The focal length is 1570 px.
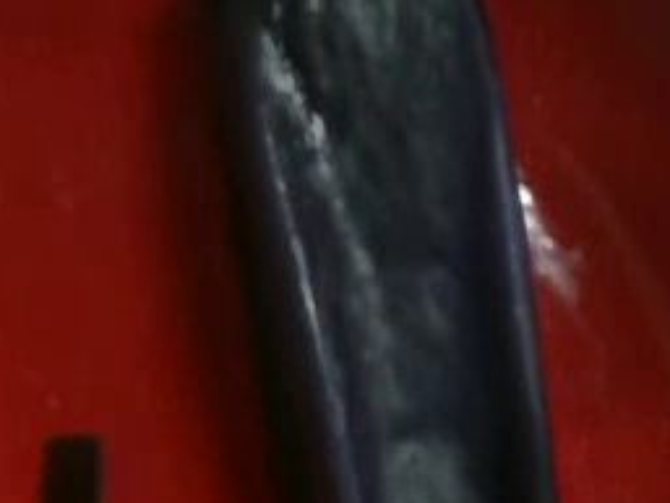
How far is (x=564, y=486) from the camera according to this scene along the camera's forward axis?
0.241m

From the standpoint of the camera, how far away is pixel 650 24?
0.238m

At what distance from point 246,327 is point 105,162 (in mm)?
34

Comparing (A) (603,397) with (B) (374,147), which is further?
(A) (603,397)

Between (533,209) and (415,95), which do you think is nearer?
(415,95)

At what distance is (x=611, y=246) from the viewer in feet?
0.813

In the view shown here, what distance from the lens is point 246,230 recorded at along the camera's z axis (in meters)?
0.223

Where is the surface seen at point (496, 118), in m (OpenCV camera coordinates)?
(0.023, -0.019, 0.225)

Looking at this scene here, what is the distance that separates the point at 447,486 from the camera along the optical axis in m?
0.217

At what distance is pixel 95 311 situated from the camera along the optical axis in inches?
9.39

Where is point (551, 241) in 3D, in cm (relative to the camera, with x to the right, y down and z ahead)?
(3.3, -0.2, 24.7)

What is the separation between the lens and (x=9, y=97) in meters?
0.241

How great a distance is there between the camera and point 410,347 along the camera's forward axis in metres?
0.217

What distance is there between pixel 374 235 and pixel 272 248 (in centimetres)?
1.4

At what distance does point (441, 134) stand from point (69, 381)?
68 mm

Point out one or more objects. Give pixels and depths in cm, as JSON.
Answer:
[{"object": "eggplant", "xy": [392, 311], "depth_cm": 21.7}]
